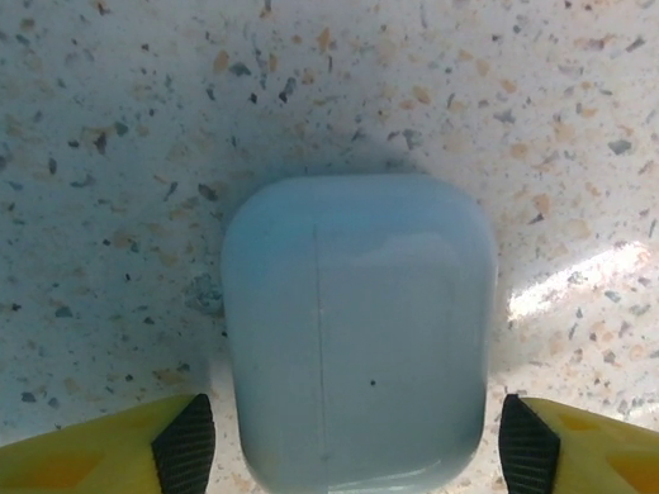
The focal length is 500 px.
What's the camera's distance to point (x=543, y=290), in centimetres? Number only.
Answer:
9.7
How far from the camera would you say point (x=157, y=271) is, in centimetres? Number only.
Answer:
9.0
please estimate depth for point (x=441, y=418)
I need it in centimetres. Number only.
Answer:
8.1
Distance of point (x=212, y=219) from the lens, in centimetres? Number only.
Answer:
8.8
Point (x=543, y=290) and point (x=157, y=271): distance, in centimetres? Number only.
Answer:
7.4
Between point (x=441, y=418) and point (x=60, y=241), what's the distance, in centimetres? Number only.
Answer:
7.2
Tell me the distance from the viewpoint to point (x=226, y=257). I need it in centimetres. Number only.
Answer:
7.4
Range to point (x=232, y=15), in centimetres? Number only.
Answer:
7.8
